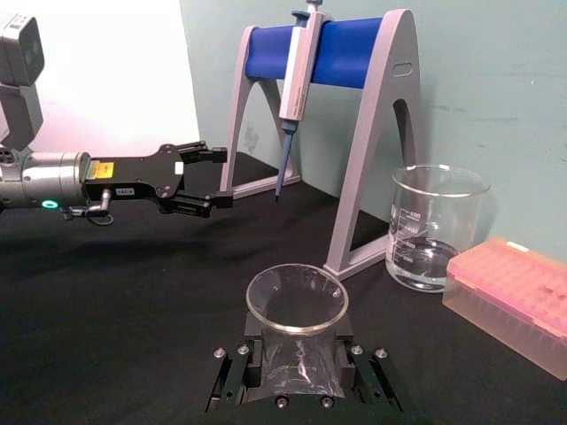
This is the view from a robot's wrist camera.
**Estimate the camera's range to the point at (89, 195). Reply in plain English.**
Maybe 354 mm.

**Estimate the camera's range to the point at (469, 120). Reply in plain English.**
378 mm, roughly.

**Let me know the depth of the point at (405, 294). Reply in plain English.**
It's roughly 375 mm from the lens.

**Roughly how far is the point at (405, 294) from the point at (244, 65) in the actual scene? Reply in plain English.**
That's roughly 399 mm.

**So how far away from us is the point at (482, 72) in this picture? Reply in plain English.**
About 354 mm.

